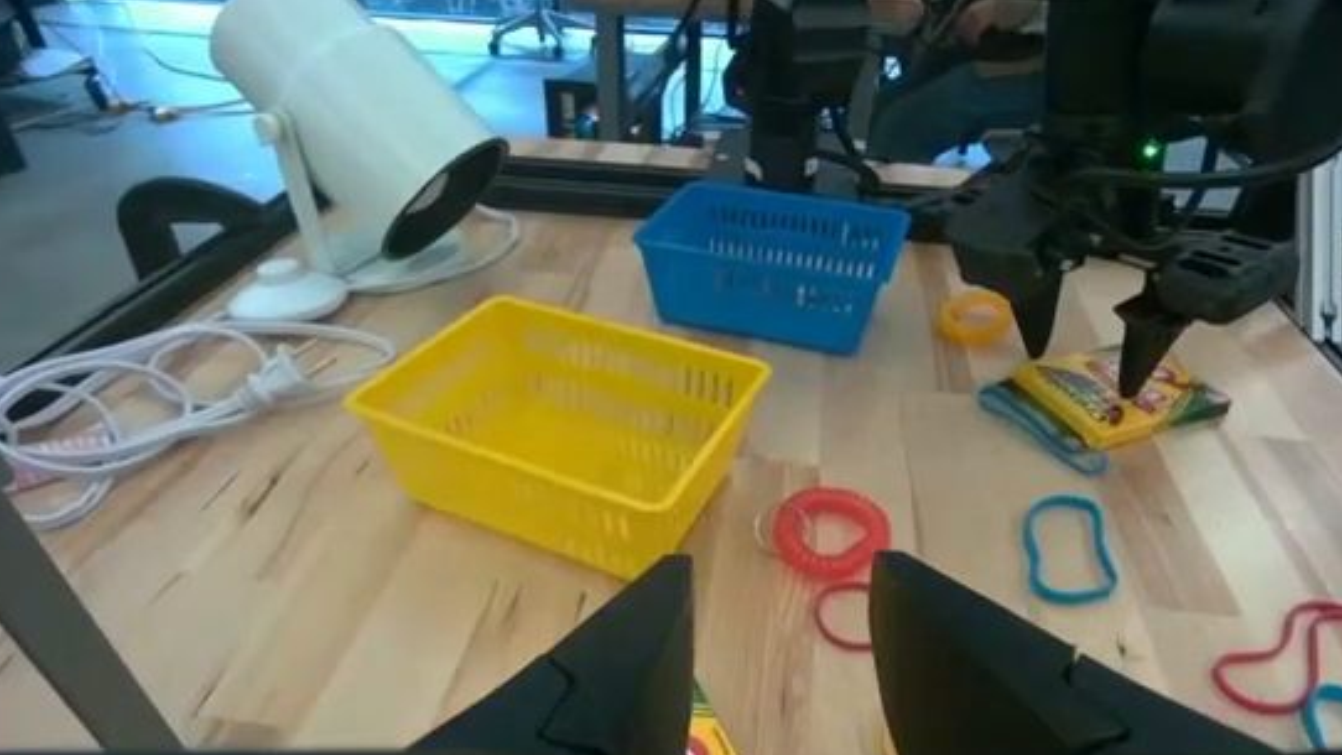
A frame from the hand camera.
The width across the blue bin near (766, 271) works out to 5.6 inches.
In this image, the depth of the blue bin near (766, 271) is roughly 18.1 inches.
The yellow bin near (555, 419) sits 16.4 inches from the camera.
